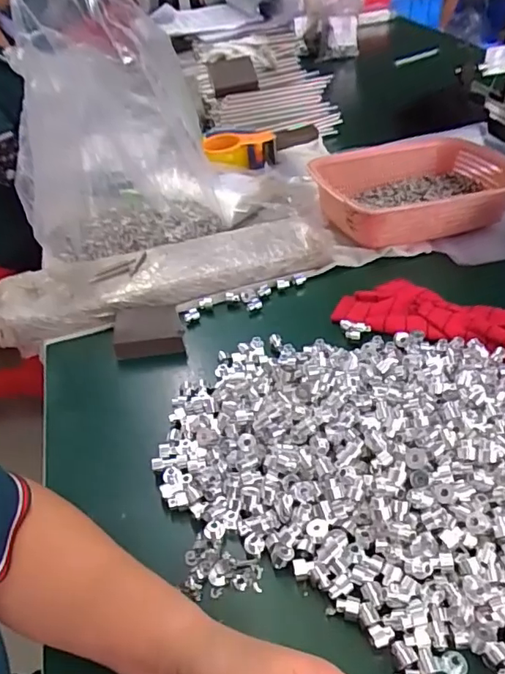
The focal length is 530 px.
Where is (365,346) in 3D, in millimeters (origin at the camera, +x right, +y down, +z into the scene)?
(125, 13, 583)

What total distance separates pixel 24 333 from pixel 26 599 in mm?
374

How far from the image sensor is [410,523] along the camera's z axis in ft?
1.314

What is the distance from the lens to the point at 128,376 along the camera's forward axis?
61.3cm

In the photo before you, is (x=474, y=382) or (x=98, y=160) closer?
(x=474, y=382)

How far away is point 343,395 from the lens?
480 millimetres

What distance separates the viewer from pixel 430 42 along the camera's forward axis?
1540 mm

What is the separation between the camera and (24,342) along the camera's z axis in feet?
2.136

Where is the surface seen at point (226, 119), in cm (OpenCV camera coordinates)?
(-5.0, -42.4, 111.4)

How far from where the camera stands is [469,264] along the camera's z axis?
2.486 feet

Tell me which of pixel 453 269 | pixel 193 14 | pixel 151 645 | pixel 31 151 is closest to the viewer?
pixel 151 645

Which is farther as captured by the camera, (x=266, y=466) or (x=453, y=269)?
(x=453, y=269)

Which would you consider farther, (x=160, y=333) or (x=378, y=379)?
(x=160, y=333)

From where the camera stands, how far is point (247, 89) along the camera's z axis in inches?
44.68

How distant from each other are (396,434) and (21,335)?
449 mm

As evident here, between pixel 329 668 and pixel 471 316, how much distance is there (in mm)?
448

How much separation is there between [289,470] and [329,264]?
374 mm

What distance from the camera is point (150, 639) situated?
292mm

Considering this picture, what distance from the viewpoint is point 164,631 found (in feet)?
0.957

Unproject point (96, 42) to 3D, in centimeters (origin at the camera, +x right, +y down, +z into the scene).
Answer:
(-17.9, -33.4, 66.3)

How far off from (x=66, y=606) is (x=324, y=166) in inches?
28.04

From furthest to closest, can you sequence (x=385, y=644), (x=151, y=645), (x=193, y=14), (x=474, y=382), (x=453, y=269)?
(x=193, y=14), (x=453, y=269), (x=474, y=382), (x=385, y=644), (x=151, y=645)

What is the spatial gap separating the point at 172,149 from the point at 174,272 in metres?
0.302
